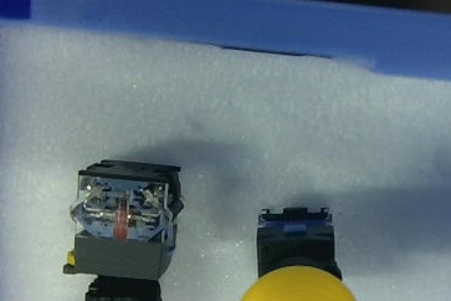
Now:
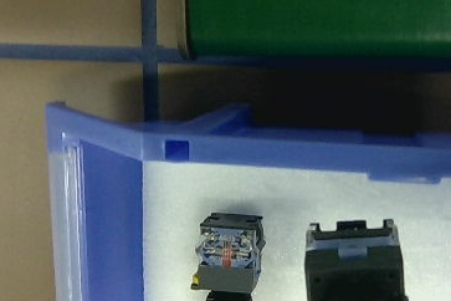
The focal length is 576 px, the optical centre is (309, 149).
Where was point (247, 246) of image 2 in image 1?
[154, 208]
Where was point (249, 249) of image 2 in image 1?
[156, 212]
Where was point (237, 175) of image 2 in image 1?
[145, 105]
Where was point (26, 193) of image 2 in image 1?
out of view
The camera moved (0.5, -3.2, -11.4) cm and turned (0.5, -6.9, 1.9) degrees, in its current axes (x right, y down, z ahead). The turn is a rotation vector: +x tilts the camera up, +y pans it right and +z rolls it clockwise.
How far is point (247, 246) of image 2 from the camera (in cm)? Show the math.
Same point in image 1: (154, 208)
Lens distortion: small
Corrected for the turn = (154, 208) rotated by (-0.5, 6.9, -1.9) degrees = (228, 215)
Disparity in y = 215 - 246 = -31 px
Pixels from centre = 215 - 149 = 66 px
Depth = (focal length * move down - pixels from centre * move ahead) / disparity = (576 * (-3.2) - 66 * (-11.4)) / (-31) = (-1843.2 - (-752.4)) / (-31) = -1090.8 / (-31) = 35.2 cm
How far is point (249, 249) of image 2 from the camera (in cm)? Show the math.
Same point in image 1: (156, 212)
Lens distortion: small
Corrected for the turn = (156, 212) rotated by (-0.5, 6.9, -1.9) degrees = (230, 219)
Disparity in y = 219 - 249 = -30 px
Pixels from centre = 219 - 149 = 70 px
Depth = (focal length * move down - pixels from centre * move ahead) / disparity = (576 * (-3.2) - 70 * (-11.4)) / (-30) = (-1843.2 - (-798)) / (-30) = -1045.2 / (-30) = 34.8 cm
